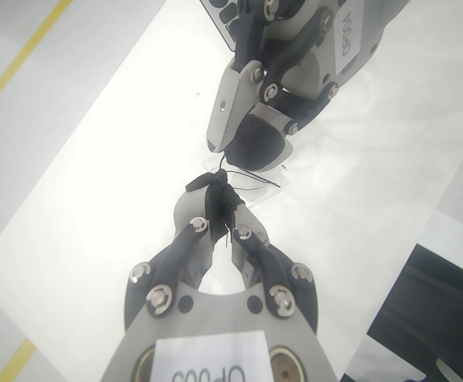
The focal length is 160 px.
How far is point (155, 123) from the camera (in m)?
0.30
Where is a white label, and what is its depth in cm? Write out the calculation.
Pixel: (232, 357)
Opposite edges: (154, 356), (268, 356)
Apparent size = 268 − 154 = 114 px
Physical size ≈ 3.3 cm
Depth = focal length × physical size ÷ apparent size = 160 × 3.3 ÷ 114 = 4.6 cm
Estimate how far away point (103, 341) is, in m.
0.26
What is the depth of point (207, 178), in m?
0.13
